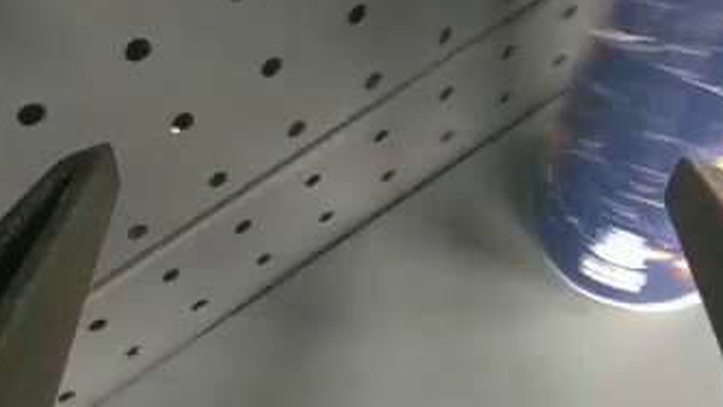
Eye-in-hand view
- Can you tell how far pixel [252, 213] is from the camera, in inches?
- approx. 7.9 inches
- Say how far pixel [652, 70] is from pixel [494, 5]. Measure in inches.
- approx. 2.0 inches
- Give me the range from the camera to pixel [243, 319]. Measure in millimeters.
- approx. 235 millimeters
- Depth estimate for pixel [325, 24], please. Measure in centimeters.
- approx. 16.6 centimeters
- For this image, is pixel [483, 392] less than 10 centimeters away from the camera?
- no
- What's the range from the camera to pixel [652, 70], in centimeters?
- approx. 16.8 centimeters
